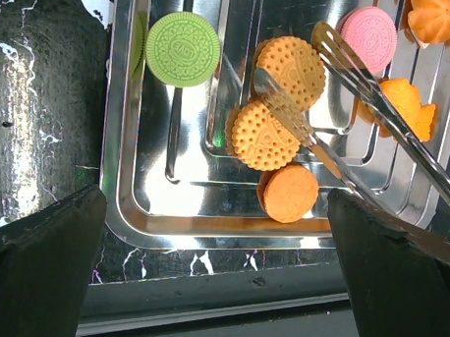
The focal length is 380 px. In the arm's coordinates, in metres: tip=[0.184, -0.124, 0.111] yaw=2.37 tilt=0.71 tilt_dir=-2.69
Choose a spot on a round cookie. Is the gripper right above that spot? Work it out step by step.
Round cookie: at (291, 59)
Going straight down, the gripper lands at: (174, 144)
Gap right in the picture ≈ 0.071 m
Gap up in the picture ≈ 0.053 m
Picture right, in the arm's axes = (cos(yaw), sin(yaw)) = (cos(2.37), sin(2.37)) = (-0.717, 0.697)
Picture up, in the arm's axes = (-sin(yaw), cos(yaw)) = (-0.697, -0.717)
Move = gap right * picture right + gap up * picture up = 0.071 * (-0.717, 0.697) + 0.053 * (-0.697, -0.717) = (-0.088, 0.011) m
Target = tip + move = (0.184, -0.124) + (-0.088, 0.011) = (0.096, -0.113) m
Length of the move = sqrt((-0.088)^2 + 0.011^2) = 0.089 m
Lined up (within 0.02 m)? 0.089 >= 0.02, so no
